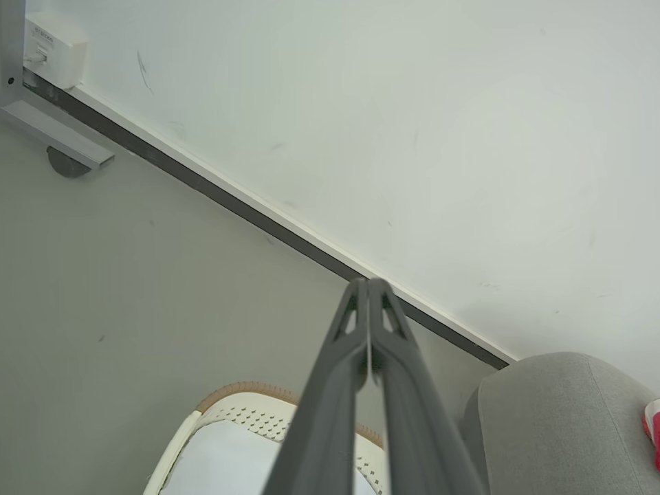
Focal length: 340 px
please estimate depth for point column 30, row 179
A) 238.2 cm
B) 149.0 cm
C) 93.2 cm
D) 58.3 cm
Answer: D
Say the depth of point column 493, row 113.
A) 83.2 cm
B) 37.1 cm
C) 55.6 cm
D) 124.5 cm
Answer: C
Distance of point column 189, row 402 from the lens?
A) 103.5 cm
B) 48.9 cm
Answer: B
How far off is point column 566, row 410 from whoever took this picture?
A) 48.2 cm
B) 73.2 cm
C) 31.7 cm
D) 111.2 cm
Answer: A
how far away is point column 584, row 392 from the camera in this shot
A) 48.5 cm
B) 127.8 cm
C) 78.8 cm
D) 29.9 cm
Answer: A
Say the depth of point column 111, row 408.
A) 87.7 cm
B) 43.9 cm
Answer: B
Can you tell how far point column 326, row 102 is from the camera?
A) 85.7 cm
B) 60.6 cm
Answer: B
